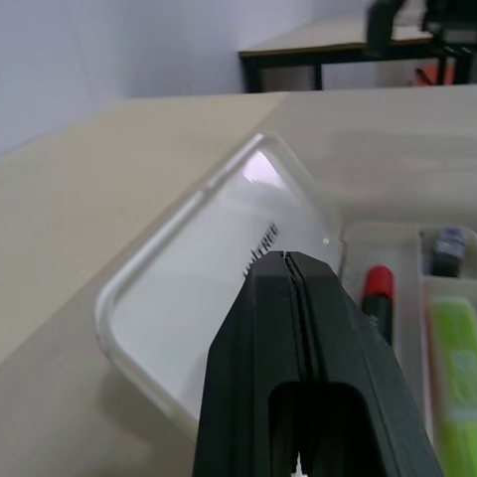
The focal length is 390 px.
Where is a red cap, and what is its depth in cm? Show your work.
Pixel: (379, 283)
Opposite edges: (366, 280), (392, 283)
Span in pixels = √((392 − 366)² + (283 − 280)²) = 26 px
Real span ≈ 1.5 cm
Depth = focal length × real span / span in pixels = 390 × 1.5 / 26 = 22.5 cm
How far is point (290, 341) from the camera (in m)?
0.063
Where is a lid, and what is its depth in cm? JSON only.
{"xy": [233, 209], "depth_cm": 18.1}
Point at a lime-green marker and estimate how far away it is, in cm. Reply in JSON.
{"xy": [460, 363], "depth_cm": 17.2}
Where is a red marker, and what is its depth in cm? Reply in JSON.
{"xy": [376, 305], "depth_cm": 20.7}
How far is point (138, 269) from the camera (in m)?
0.133
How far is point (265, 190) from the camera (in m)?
0.210
